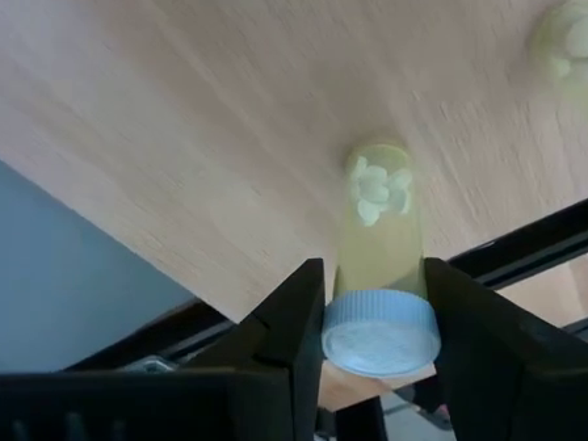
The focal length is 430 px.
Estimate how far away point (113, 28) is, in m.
0.100
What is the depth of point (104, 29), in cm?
10.0
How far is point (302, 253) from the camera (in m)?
0.160
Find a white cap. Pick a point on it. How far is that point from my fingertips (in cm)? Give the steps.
Where the fingertips would meet: at (383, 280), depth ~ 10.9 cm
White cap: at (381, 341), depth ~ 8.6 cm
Forward = object depth - fingertip depth = 8.6 - 10.9 = -2.3 cm
Right of the fingertips ~ -0.3 cm
Down from the fingertips ~ 0.8 cm
Total distance = sqrt(forward**2 + right**2 + down**2) = sqrt((-2.3)**2 + (-0.3)**2 + 0.8**2) = 2.5 cm
